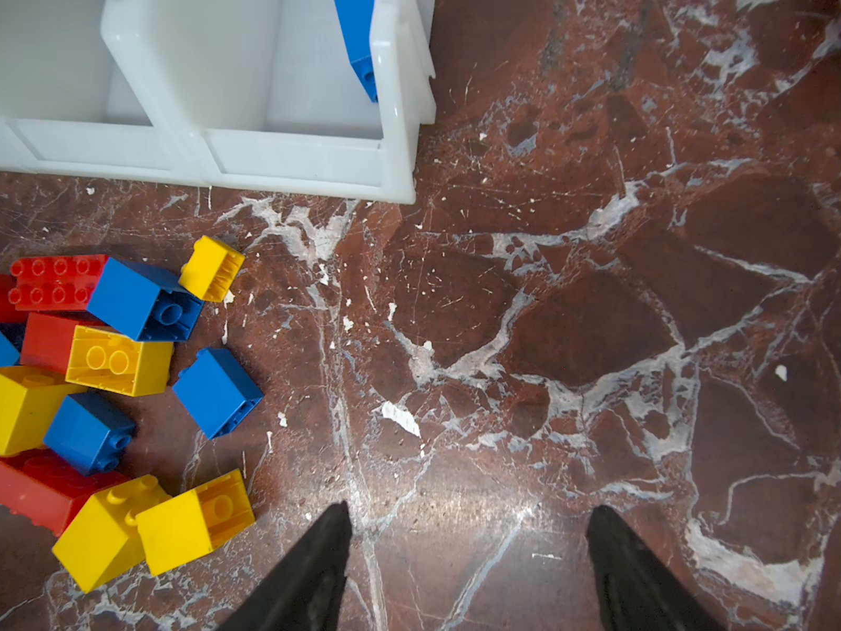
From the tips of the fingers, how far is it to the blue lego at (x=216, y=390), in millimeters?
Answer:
182
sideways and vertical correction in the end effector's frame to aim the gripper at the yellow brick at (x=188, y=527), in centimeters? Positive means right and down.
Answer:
-14.4, 8.9
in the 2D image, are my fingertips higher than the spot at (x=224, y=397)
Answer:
no
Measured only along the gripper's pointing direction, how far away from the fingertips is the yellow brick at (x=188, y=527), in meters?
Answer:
0.060
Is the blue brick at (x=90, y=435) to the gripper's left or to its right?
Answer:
left
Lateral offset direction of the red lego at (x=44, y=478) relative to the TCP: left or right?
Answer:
left
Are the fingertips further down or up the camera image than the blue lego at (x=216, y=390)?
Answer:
down
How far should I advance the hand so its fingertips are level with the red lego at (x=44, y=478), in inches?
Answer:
3.4
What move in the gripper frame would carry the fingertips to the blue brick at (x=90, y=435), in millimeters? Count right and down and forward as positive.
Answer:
-227, 70, 104
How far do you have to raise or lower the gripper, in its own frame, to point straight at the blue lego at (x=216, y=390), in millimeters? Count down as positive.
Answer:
41
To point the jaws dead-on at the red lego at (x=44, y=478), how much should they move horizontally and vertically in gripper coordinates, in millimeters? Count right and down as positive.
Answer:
-243, 83
